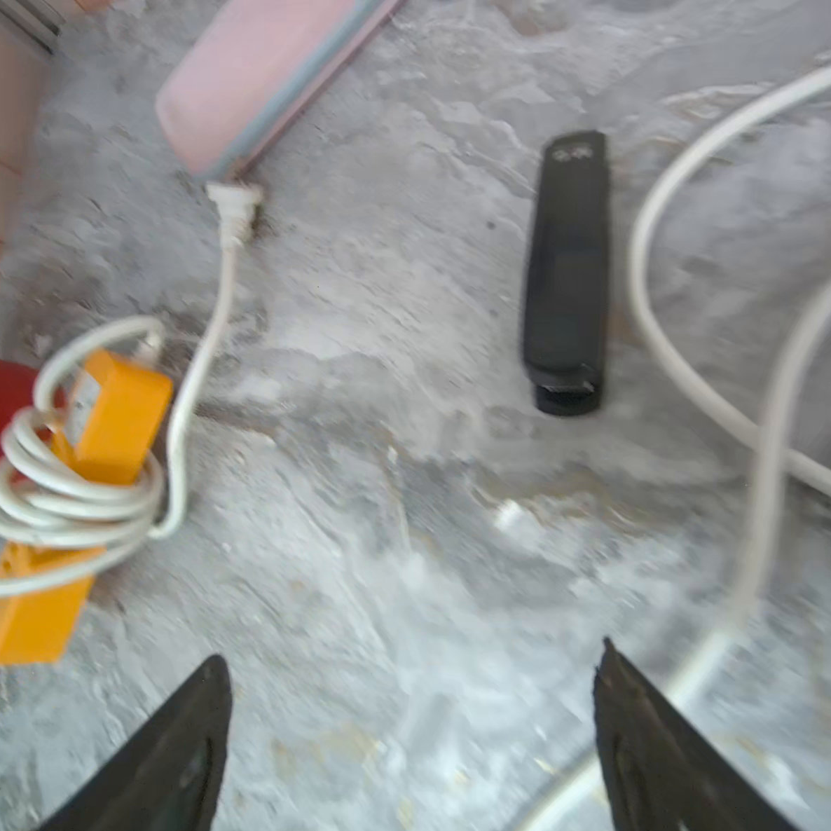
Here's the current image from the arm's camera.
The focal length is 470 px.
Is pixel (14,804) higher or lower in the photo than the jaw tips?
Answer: Lower
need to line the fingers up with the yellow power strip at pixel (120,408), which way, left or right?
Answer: Left
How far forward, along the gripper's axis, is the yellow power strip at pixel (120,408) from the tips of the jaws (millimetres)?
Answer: 161 millimetres
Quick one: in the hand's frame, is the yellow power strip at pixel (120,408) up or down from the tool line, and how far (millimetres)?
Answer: Down 21 millimetres
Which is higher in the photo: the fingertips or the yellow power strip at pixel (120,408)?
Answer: The yellow power strip at pixel (120,408)
